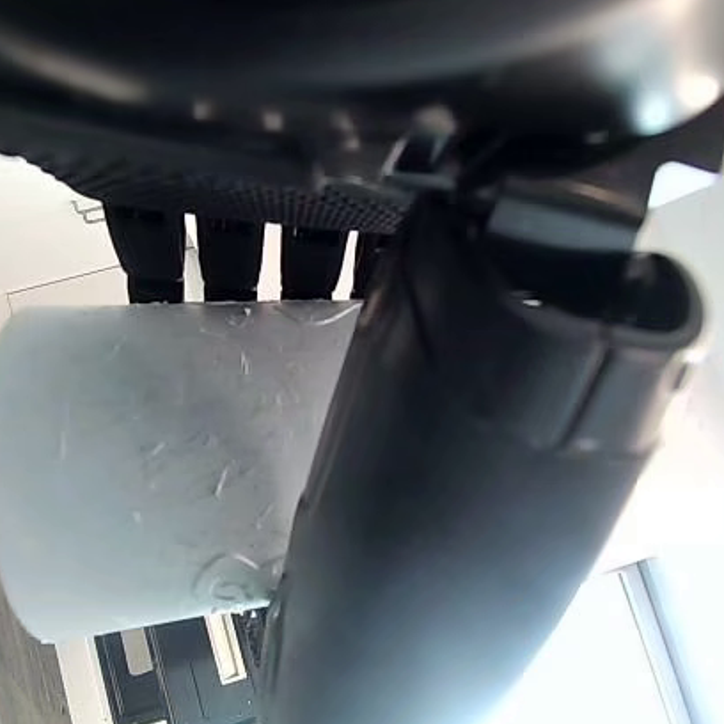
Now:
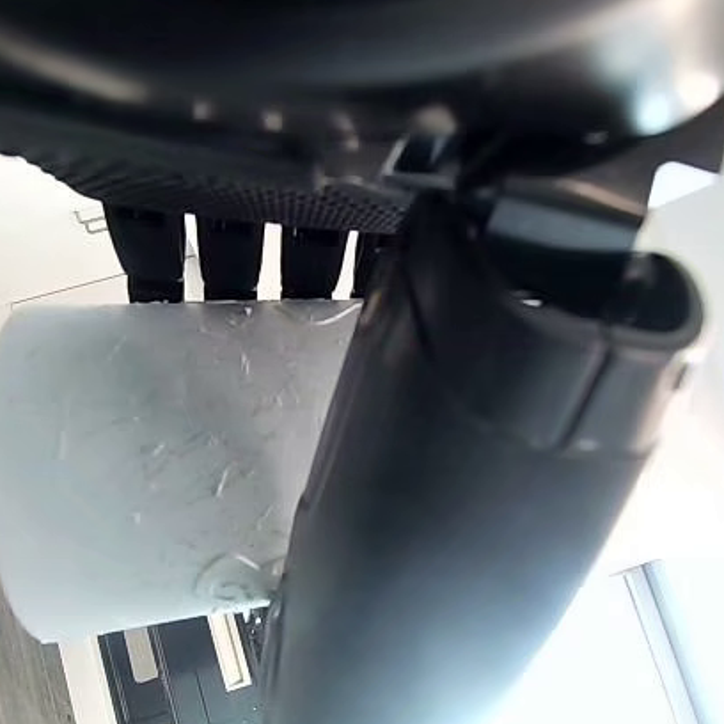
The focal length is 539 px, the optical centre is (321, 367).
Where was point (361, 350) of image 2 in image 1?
on the gripper
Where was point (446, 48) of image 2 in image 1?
on the gripper
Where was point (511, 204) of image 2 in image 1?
on the gripper
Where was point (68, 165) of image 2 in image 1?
on the gripper
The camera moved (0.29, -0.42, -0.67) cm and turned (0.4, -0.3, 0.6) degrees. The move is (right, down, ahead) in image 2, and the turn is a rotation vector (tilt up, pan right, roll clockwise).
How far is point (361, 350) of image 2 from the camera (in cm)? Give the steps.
Same point in image 1: it moves with the camera, so can't triangulate
Depth by eye ≈ 6.0 cm
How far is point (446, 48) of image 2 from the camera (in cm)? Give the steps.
Same point in image 1: it moves with the camera, so can't triangulate
Depth by eye ≈ 4.5 cm
